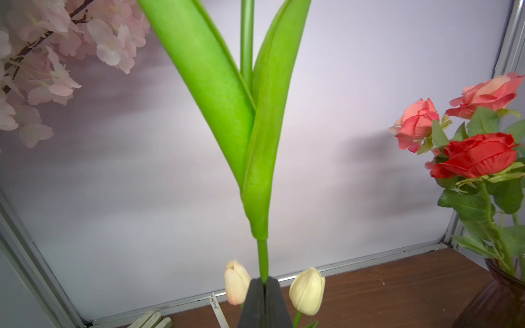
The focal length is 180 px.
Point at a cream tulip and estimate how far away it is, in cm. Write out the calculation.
Location: (307, 288)
Endpoints: (291, 284), (322, 295)
Span in pixels = sqrt((322 - 291)**2 + (295 - 284)**2) = 33 px
Actual span ~ 3.3 cm
Distance = focal length * actual span / span in pixels = 180 * 3.3 / 33 = 18.0 cm
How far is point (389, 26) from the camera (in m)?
0.38
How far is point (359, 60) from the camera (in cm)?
39.6
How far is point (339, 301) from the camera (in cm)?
48.3
